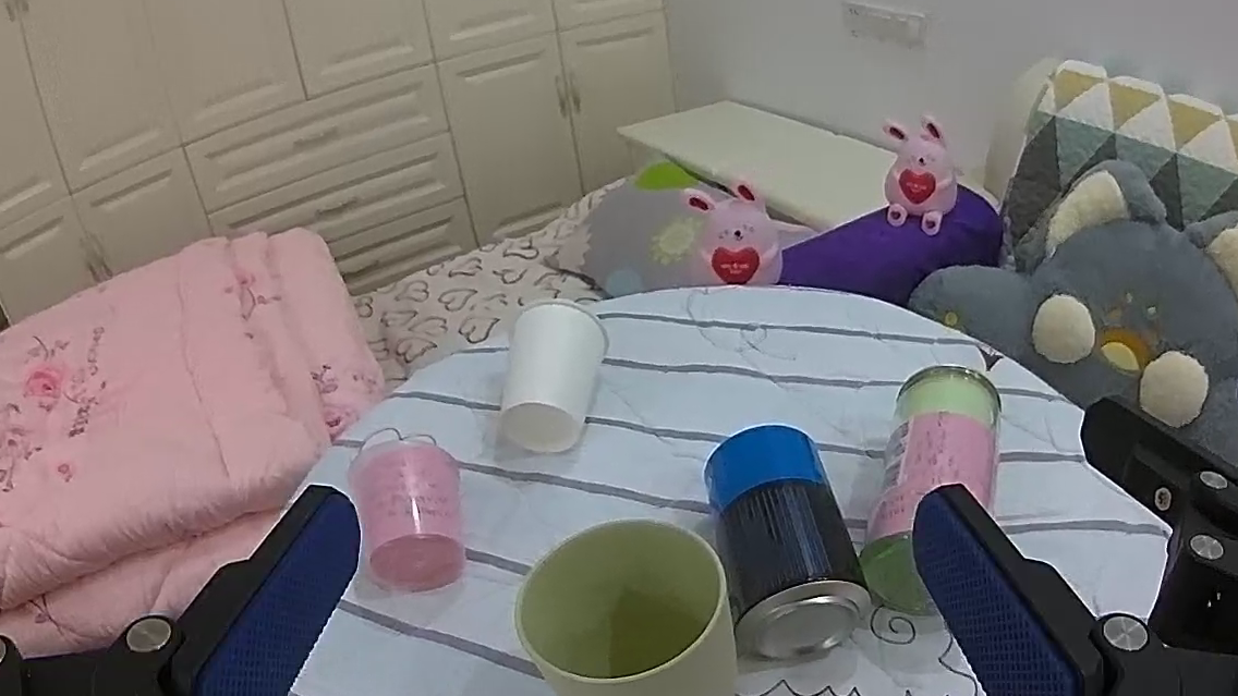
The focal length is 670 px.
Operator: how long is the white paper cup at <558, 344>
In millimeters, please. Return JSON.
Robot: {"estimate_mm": 103}
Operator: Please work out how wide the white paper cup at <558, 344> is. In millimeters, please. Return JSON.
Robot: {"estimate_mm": 58}
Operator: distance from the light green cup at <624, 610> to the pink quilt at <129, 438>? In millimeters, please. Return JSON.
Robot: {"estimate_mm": 840}
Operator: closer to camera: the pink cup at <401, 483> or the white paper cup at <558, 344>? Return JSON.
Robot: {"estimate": "pink cup"}
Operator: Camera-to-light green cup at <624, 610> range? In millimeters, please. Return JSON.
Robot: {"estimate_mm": 269}
